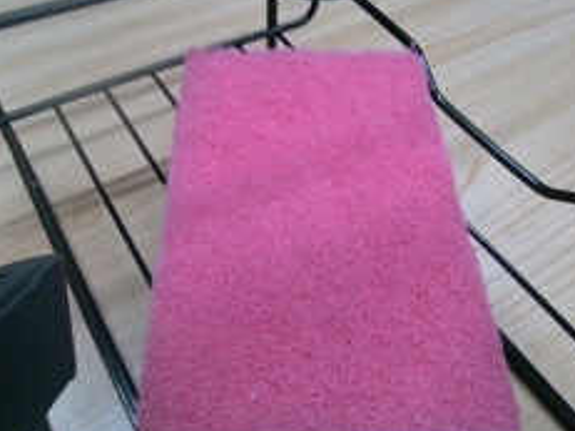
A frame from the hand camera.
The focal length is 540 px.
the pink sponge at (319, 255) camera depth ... 11.4 cm
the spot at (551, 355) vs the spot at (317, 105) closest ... the spot at (317, 105)
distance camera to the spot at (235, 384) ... 9.6 cm
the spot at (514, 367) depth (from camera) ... 16.8 cm
